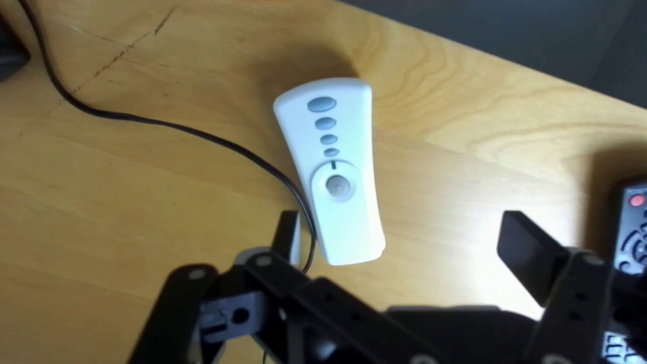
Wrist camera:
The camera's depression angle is 68 degrees.
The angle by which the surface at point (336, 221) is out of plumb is 84 degrees.
